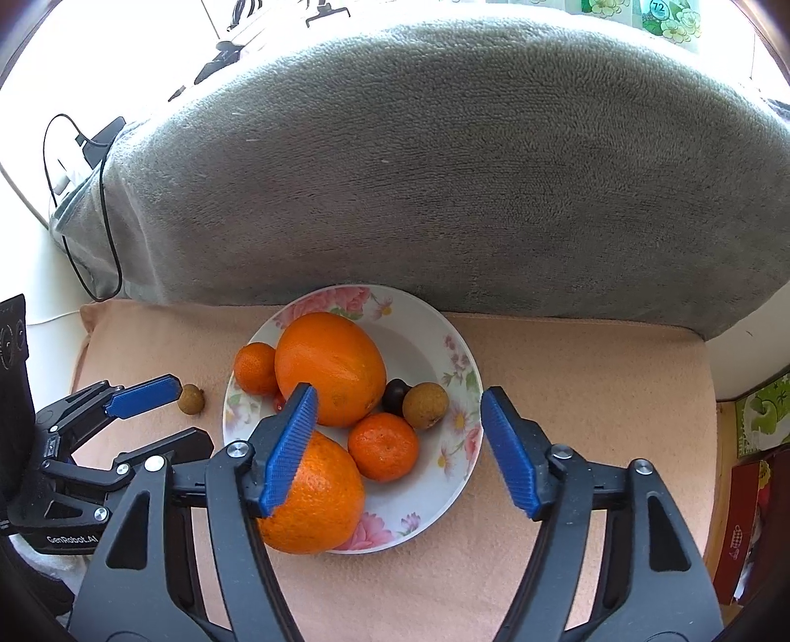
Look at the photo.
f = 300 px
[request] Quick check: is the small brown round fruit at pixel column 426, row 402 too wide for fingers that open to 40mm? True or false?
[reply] False
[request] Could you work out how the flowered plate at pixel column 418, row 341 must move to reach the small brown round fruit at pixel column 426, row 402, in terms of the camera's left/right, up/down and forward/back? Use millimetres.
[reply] 2 to the right, then 30 down, then 33 back
